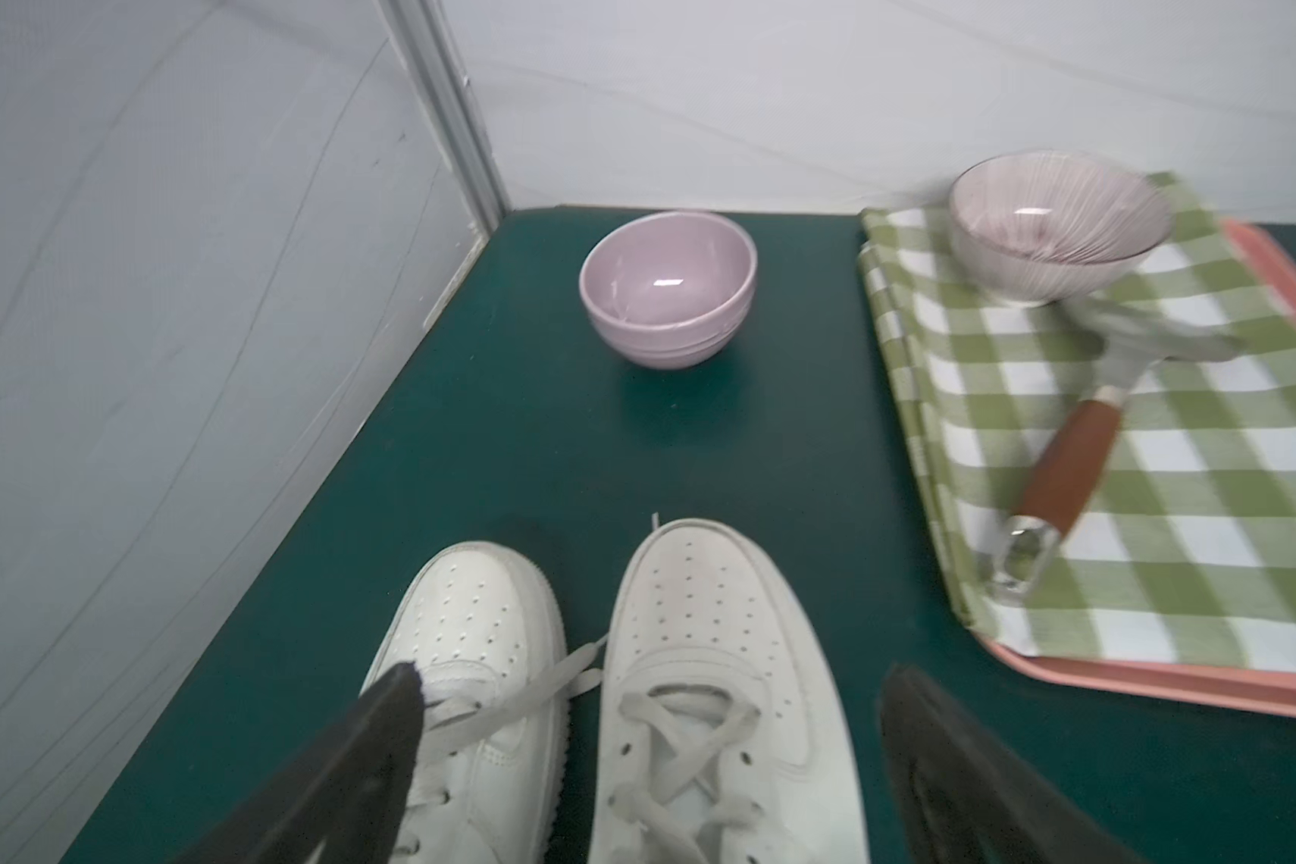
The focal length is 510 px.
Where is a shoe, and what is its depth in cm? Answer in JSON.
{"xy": [729, 797], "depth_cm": 14.7}
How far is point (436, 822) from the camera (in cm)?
16.4
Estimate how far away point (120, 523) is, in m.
0.265
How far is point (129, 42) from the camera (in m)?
0.243
